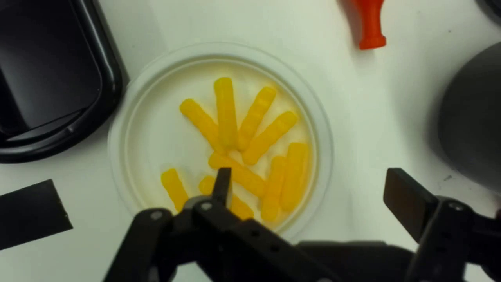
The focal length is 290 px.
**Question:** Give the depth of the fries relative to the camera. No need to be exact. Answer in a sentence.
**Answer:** The fries appears at a camera distance of 22 centimeters.

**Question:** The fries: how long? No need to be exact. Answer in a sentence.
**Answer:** The longest measurement of the fries is around 5 centimeters.

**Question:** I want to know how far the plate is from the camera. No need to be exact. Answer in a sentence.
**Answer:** From where the picture was taken, the plate is about 24 centimeters away.

